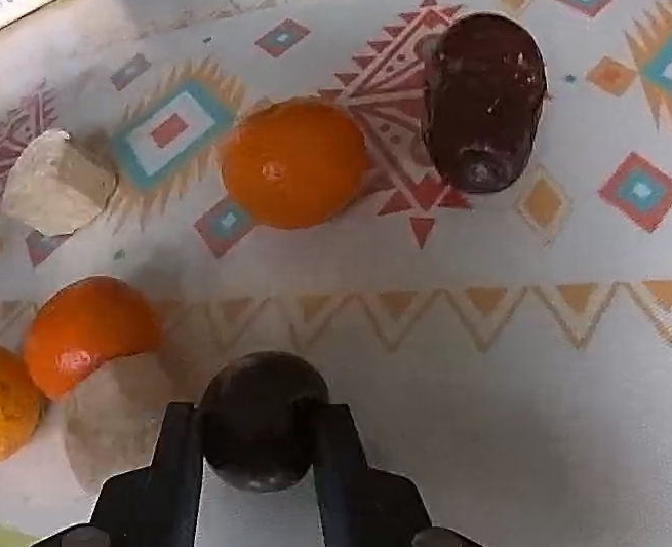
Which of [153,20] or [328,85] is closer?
[328,85]

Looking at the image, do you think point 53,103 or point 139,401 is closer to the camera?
point 139,401

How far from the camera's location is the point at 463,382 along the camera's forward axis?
0.436 ft

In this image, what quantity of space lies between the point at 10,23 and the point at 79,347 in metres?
0.315

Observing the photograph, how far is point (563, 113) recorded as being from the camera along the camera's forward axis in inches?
6.58

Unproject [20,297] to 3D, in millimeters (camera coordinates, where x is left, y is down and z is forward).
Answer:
(104, 8, 190)

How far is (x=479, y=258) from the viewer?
5.90 inches

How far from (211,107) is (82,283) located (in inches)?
3.79

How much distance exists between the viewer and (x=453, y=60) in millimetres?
150

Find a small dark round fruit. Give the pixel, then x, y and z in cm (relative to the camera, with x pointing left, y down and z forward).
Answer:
[266, 419], at (1.3, 2.8, 11.7)

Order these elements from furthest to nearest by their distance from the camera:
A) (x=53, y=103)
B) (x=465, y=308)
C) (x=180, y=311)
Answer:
(x=53, y=103) → (x=180, y=311) → (x=465, y=308)

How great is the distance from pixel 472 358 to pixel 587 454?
3.4 cm

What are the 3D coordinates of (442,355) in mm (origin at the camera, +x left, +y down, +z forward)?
(-24, 18, 138)

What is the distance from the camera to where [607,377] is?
12.3 cm

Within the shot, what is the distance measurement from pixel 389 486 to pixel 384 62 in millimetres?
150

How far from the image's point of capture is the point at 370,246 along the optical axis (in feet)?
0.528

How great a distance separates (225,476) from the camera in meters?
0.120

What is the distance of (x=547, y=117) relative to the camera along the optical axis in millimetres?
169
